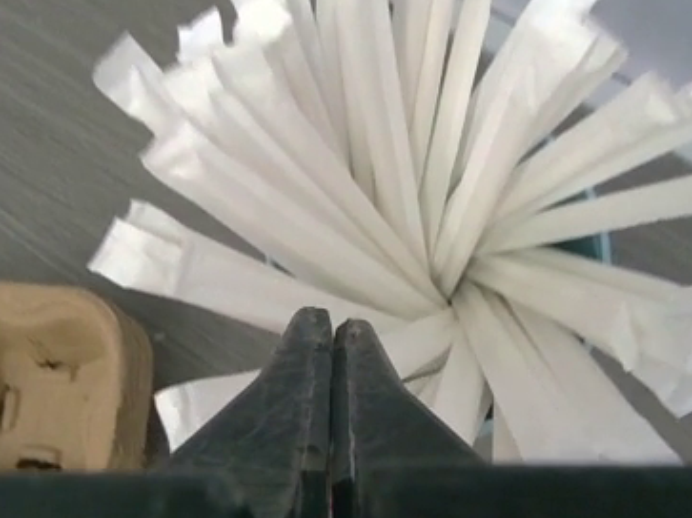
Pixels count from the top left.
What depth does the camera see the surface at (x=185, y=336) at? 41.5 centimetres
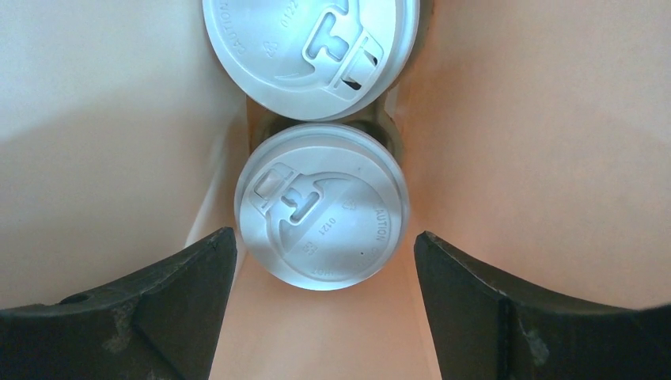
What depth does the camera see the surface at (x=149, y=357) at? 7.7 centimetres
